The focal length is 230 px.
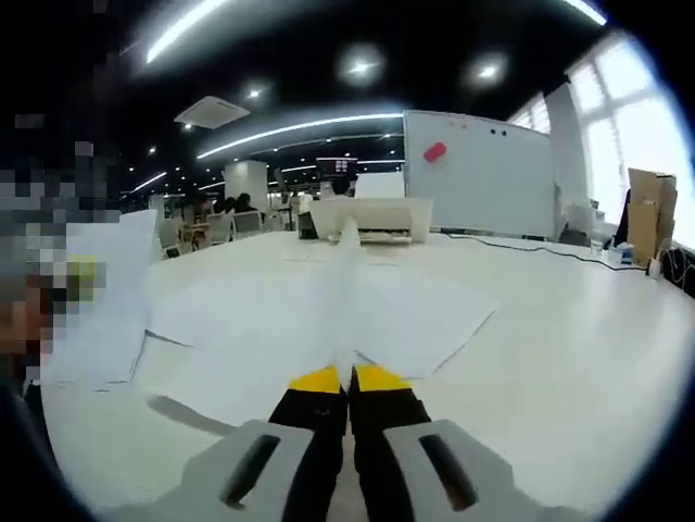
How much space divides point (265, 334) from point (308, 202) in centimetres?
61.7

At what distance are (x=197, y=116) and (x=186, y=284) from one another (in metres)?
3.47

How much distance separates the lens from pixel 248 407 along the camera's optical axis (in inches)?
4.77

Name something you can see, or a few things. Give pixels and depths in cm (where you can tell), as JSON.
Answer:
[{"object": "cardboard box", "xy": [647, 212]}, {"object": "white table", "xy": [566, 348]}, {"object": "sheet", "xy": [348, 285]}, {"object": "white printer", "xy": [371, 216], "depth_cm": 76.9}, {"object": "whiteboard", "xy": [479, 169], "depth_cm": 91.6}]

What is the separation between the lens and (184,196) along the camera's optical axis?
441.3 centimetres

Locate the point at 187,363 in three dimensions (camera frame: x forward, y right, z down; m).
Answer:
(0.154, -0.145, 0.090)

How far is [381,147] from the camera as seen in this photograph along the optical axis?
4.91 metres

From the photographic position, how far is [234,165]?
15.793 feet

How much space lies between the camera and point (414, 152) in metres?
0.97

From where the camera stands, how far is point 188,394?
4.73 inches

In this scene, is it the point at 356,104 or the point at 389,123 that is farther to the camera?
the point at 389,123

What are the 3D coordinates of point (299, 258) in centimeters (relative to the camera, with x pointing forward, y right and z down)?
(55.7, -12.1, -1.5)

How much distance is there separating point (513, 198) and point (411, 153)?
0.58 metres

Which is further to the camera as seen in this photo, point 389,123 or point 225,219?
point 389,123

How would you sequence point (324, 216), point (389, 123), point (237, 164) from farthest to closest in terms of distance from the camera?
point (237, 164), point (389, 123), point (324, 216)

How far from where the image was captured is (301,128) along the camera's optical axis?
13.675ft

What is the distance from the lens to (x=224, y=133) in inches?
137.92

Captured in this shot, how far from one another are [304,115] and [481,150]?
368.0cm
